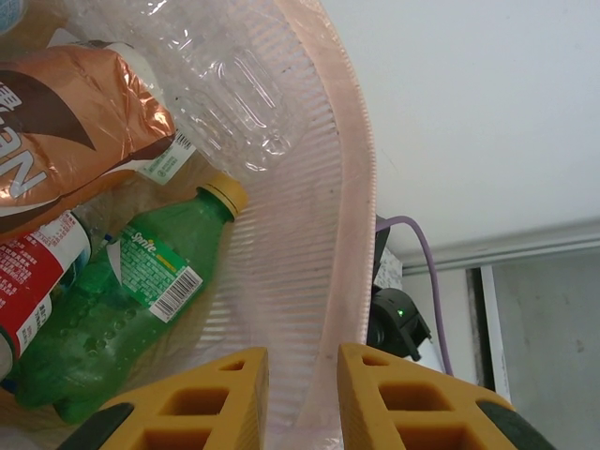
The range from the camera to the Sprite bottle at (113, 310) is 8 in.
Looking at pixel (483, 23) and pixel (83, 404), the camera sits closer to pixel (83, 404).
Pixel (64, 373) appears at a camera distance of 7 in.
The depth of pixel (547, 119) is 25 in.
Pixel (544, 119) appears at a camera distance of 25 in.
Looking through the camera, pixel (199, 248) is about 9 in away.
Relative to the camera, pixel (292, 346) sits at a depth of 7 in.
